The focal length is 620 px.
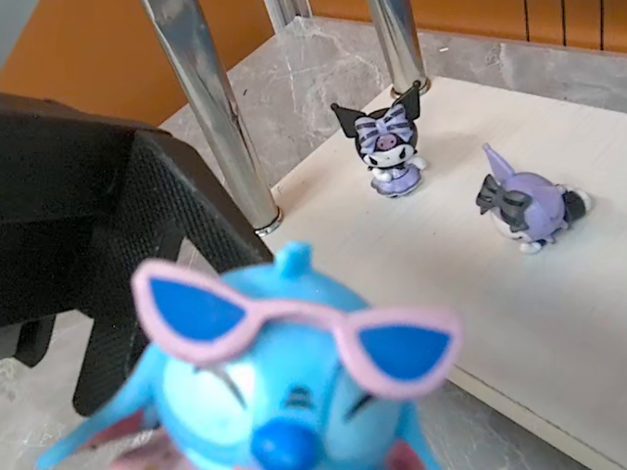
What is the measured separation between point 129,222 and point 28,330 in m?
0.039

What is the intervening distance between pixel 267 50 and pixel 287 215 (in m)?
0.410

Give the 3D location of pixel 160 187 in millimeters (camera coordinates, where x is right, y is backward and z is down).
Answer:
(-35, -138, -10)

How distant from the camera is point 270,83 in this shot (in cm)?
71.6

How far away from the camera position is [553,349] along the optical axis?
30.1 centimetres

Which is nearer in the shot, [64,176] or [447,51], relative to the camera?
[64,176]

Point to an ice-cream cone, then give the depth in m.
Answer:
[249,465], 0.058 m

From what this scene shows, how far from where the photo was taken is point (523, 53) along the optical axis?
59.8cm

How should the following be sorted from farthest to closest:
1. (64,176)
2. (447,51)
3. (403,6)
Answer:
(447,51) → (403,6) → (64,176)

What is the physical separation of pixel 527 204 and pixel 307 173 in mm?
180

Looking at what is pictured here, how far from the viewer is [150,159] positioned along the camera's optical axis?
5.46 inches

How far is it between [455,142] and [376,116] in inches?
3.01

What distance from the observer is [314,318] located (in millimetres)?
61

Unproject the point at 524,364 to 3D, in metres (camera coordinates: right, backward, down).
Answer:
(0.095, -0.299, 0.056)

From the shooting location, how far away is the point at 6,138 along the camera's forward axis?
10.7 centimetres

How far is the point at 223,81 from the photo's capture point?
0.370 metres

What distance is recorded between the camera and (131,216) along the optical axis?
142 mm

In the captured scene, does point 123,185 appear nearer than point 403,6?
Yes
